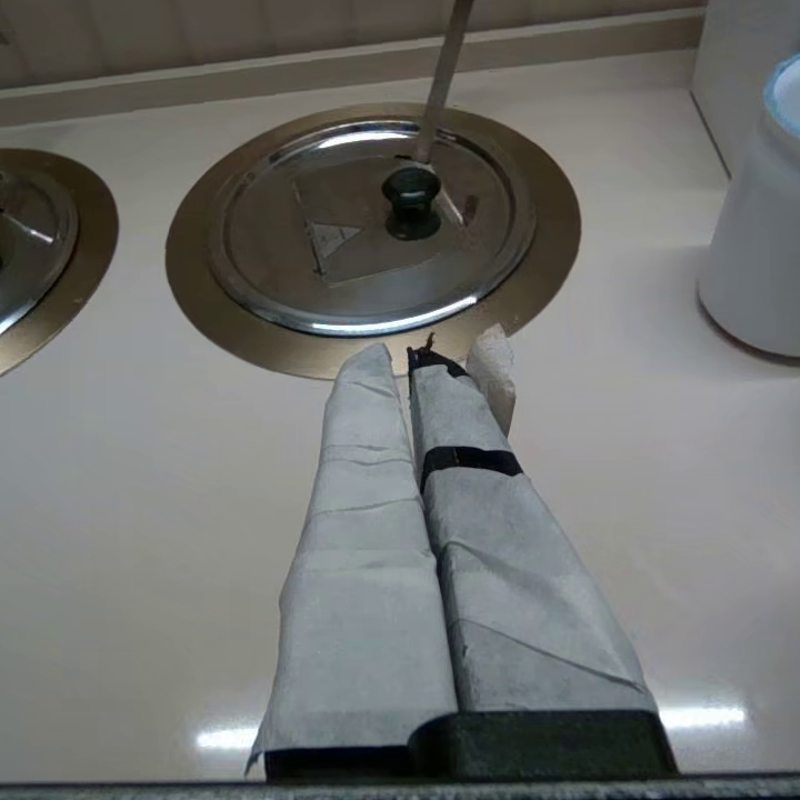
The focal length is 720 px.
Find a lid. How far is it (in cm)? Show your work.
Location: (325, 259)
Edge pixels: (210, 256), (529, 197)
Apparent size = sqrt((529 - 210)^2 + (256 - 197)^2) = 324 px
True size ≈ 22.9 cm
Depth = focal length * true size / apparent size = 720 * 22.9 / 324 = 50.9 cm
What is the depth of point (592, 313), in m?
0.44
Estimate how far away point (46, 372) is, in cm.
44.6
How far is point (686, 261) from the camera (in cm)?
45.6
